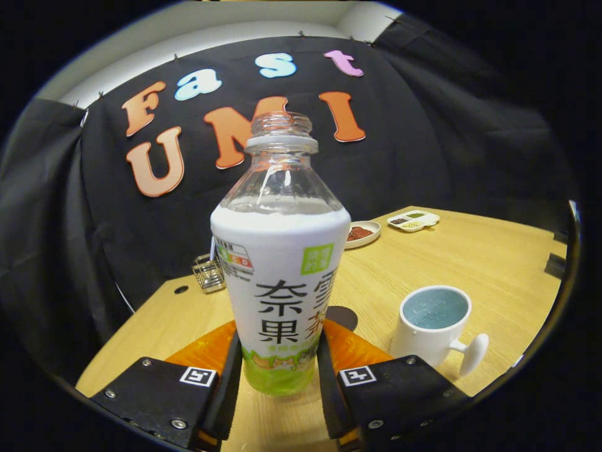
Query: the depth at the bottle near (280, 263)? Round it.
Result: About 7 cm.
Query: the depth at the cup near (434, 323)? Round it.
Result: About 17 cm.
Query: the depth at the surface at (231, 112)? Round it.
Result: About 66 cm.
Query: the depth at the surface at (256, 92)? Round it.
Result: About 67 cm.
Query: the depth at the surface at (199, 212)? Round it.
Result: About 70 cm.
